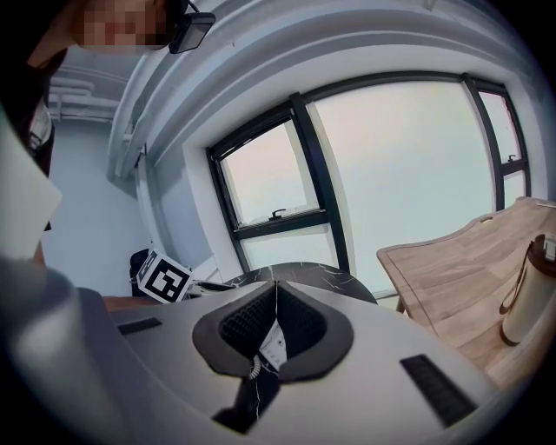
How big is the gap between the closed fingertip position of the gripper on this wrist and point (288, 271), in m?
0.585

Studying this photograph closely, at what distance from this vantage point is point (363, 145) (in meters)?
0.729

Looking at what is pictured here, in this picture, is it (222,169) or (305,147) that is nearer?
(305,147)

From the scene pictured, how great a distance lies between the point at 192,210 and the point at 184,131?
26.88 inches

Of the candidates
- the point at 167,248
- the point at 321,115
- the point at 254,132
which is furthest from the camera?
the point at 167,248

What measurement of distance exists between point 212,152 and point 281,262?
1222 mm

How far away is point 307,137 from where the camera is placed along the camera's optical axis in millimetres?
762

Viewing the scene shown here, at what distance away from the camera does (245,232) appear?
3.851 feet

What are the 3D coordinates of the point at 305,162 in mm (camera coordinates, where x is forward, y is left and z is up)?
(901, -195, 411)

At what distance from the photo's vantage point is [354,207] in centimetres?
84.5

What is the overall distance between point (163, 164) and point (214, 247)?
104.1 centimetres

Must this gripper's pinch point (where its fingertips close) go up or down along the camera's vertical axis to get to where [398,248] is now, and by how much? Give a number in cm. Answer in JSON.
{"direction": "down", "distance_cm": 7.1}

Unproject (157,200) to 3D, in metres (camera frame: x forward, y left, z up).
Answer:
(1.222, 1.424, 0.227)

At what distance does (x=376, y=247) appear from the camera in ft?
2.738

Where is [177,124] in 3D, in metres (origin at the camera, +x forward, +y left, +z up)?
(0.831, 0.882, 0.832)

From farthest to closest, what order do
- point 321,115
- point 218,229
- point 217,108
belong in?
point 218,229 > point 321,115 > point 217,108

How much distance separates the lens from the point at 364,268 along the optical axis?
90.1cm

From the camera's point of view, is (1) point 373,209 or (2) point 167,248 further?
(2) point 167,248

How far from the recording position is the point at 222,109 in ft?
2.251

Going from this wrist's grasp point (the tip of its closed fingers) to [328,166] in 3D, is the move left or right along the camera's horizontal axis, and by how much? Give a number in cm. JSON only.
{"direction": "right", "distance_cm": 34.0}

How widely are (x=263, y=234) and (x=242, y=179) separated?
1.708ft

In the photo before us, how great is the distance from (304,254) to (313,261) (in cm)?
9.3

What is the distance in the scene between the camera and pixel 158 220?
1.241 m

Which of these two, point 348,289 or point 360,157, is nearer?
point 348,289

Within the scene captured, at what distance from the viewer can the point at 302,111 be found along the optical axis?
0.730m

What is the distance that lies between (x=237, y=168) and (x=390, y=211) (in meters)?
1.273

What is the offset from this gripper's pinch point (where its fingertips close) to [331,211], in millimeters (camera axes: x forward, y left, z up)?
(707, -349, 104)
